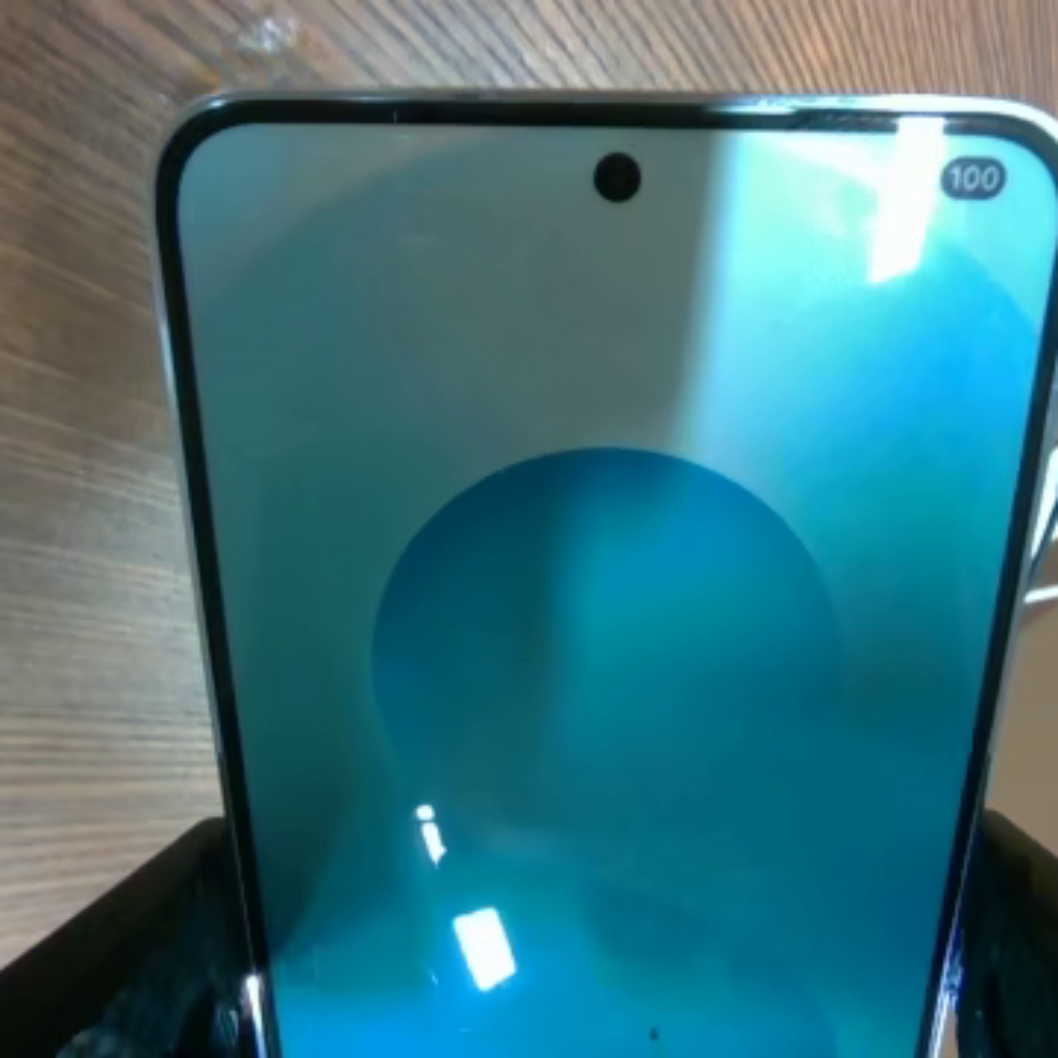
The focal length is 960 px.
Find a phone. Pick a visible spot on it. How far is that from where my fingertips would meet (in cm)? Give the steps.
Where the fingertips would meet: pixel (590, 868), depth ≈ 9.5 cm
Phone: pixel (612, 351), depth ≈ 7.2 cm
Forward = object depth − fingertip depth = 7.2 − 9.5 = -2.3 cm
Right of the fingertips ≈ 0.2 cm
Down from the fingertips ≈ -4.7 cm
Total distance = √(forward² + right² + down²) = √((-2.3)² + 0.2² + (-4.7)²) = 5.2 cm
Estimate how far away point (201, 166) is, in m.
0.068
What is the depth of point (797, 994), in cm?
9.1
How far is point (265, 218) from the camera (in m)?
0.069
